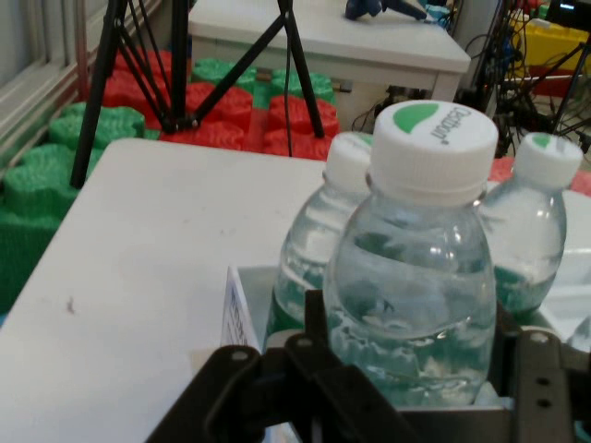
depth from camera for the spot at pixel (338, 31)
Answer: ~121.9 cm
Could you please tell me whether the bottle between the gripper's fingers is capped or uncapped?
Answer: It is capped, with a white lid on top.
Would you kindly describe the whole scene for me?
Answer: A black gripper is around a clear plastic bottle at the edge of a white table, with more bottles standing close by. Behind the table are black tripod legs, red and green bumpy blocks, and another white table. Cables and other equipment can be seen toward the upper right.
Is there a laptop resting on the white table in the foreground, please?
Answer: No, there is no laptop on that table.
